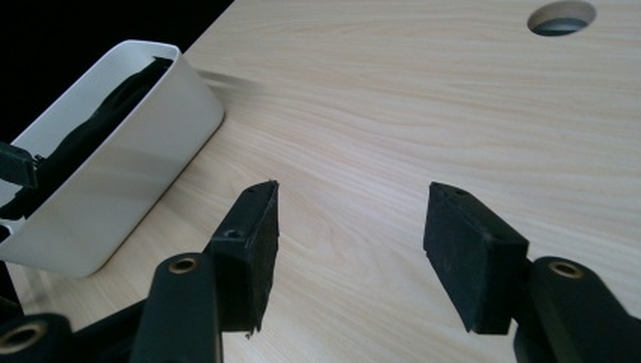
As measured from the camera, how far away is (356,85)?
35.4 cm

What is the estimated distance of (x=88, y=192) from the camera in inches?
12.43

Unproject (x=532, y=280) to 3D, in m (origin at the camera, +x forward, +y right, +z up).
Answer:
(0.067, 0.044, -0.020)

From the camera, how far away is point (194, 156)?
405 mm

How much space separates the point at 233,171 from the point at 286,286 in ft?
0.506

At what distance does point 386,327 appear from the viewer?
0.214 meters

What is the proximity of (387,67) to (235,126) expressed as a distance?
19.3 centimetres

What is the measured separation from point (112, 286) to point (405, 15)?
17.42 inches

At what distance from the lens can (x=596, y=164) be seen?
0.701 ft

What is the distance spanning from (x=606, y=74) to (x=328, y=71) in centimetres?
25.4

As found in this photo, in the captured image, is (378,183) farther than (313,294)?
Yes

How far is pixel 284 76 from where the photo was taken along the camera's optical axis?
41.9 cm

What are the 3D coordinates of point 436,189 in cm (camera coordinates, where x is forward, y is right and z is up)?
(9.6, 3.4, -0.2)

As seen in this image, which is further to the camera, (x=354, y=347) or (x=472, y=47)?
(x=472, y=47)

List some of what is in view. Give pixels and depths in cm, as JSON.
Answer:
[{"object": "tub", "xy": [121, 189], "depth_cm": 34.1}]

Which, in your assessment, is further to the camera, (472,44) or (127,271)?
(127,271)

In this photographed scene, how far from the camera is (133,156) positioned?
33.8cm

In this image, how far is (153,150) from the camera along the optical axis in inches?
13.89
